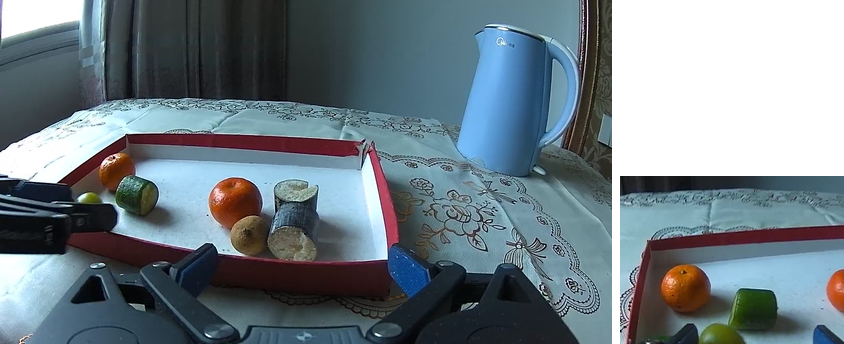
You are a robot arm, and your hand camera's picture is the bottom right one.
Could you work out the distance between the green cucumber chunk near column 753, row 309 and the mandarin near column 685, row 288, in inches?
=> 2.3 inches
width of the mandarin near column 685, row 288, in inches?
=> 1.7 inches
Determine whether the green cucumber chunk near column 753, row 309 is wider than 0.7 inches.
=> Yep
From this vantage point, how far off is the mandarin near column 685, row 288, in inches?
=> 8.5 inches
